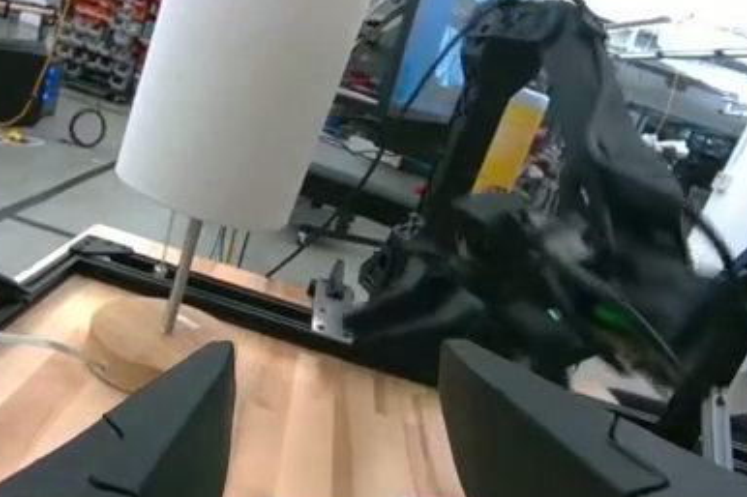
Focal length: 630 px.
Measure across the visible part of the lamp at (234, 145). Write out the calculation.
Actual span ≈ 11.9 cm
Edge pixels: (130, 114), (307, 168)
Span in pixels = sqrt((307 - 130)^2 + (168 - 114)^2) = 185 px
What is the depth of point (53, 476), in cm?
6.1
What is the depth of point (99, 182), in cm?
363.1
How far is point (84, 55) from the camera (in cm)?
433.1
